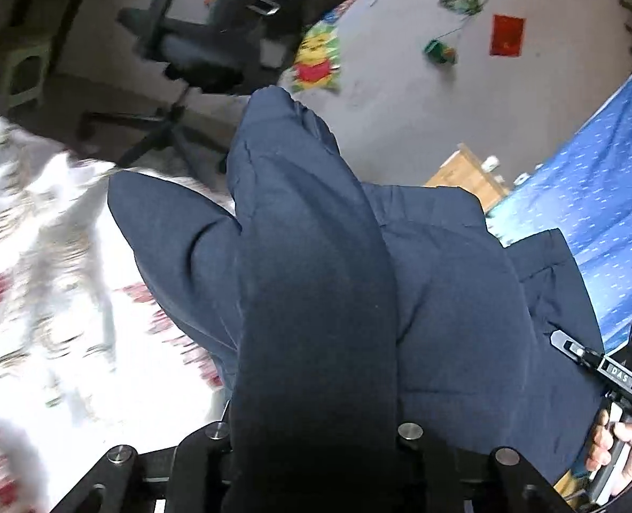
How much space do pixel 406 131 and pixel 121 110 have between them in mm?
1689

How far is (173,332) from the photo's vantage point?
0.229m

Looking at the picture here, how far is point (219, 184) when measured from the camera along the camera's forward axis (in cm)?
122.9

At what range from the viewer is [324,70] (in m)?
1.553

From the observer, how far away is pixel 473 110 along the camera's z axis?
1980mm

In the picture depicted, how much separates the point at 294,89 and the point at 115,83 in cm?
93.7

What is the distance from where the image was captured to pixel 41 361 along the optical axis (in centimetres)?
15.8

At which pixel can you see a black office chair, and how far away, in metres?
(247, 31), 0.643 metres

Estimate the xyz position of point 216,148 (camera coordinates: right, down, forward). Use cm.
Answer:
(-39.7, -44.1, 123.1)

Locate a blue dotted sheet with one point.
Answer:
(631, 213)

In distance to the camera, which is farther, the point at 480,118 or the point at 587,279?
the point at 480,118

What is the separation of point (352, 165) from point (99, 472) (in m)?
2.195

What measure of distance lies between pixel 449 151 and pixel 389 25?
1120mm

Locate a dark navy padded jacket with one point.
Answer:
[311, 298]

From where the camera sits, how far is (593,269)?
0.716 metres

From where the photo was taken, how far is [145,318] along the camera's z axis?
231mm

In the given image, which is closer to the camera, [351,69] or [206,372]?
[206,372]

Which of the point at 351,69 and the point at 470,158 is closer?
the point at 470,158

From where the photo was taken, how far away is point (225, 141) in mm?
1492

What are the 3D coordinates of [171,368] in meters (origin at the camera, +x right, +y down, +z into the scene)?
(-0.106, 0.080, 0.212)
